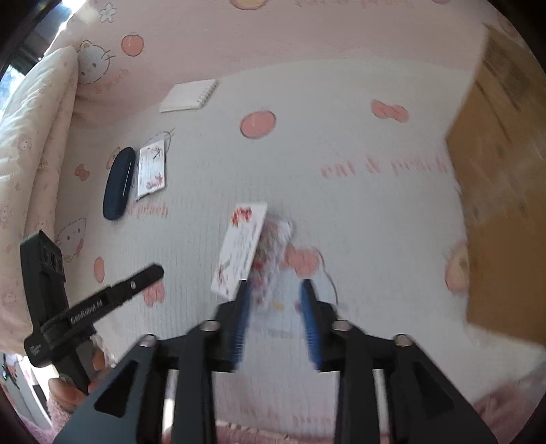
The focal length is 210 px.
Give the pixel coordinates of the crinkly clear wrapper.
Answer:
(273, 246)

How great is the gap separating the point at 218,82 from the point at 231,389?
0.517 metres

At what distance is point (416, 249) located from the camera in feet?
0.630

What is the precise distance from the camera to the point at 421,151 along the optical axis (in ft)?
0.686

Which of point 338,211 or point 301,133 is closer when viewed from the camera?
point 338,211

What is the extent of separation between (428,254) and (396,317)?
0.252 ft

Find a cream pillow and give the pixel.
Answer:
[38,113]

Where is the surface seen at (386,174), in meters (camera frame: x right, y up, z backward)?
(0.133, 0.066, -0.218)

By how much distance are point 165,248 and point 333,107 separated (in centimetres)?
31.9

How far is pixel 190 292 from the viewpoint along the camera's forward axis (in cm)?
25.2

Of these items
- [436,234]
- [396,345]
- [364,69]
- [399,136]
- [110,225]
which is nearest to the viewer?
[396,345]

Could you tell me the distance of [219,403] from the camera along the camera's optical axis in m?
0.207

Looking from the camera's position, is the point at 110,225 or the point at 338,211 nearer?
the point at 338,211

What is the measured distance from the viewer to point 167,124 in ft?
1.143

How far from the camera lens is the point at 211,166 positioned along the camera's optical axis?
28.8 centimetres

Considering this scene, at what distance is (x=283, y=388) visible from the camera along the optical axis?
19.6 centimetres

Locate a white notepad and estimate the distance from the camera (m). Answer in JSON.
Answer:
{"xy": [188, 96], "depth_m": 0.335}

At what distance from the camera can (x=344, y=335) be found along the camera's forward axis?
7.0 cm

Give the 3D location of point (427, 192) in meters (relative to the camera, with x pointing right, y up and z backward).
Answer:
(0.182, 0.046, -0.200)

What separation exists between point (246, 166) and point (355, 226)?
0.517 ft
